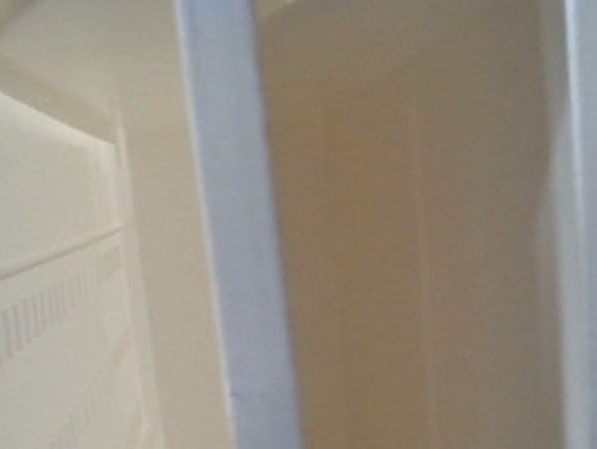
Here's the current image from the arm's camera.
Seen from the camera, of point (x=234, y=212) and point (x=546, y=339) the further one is point (x=546, y=339).
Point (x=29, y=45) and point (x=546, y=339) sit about 5.5 inches from each other.
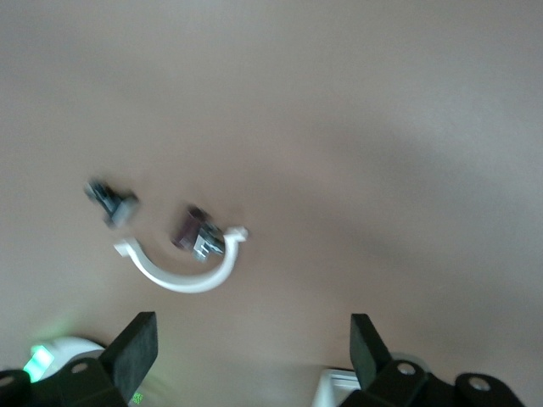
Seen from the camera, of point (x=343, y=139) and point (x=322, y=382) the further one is point (x=322, y=382).
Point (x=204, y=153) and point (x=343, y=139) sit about 7.3 inches from each other.
